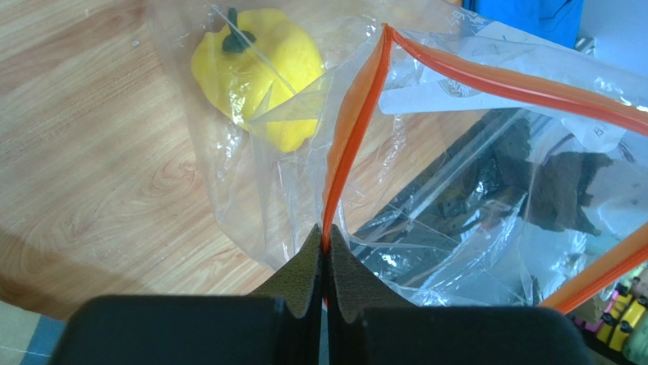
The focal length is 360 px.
[request] If I'm looking through this camera, how far away is the point at x=135, y=2?
[reply] 21.3 centimeters
[request] If I'm looking through this camera, how far away is the point at x=118, y=154?
[reply] 23.2 centimeters
[request] If I'm looking through this camera, how far away is the point at x=142, y=31?
[reply] 21.9 centimeters
